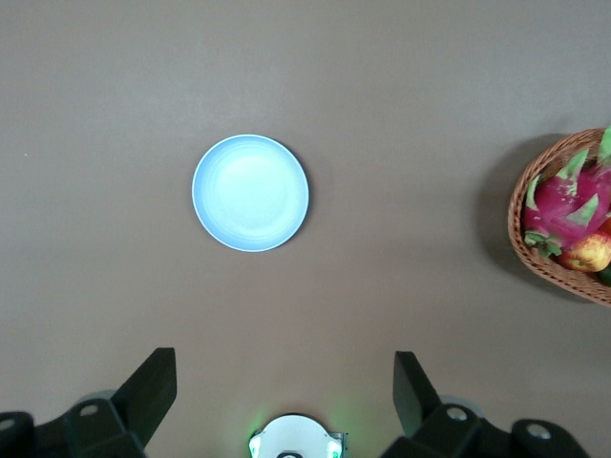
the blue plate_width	201 mm
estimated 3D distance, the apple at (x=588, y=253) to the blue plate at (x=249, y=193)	540 mm
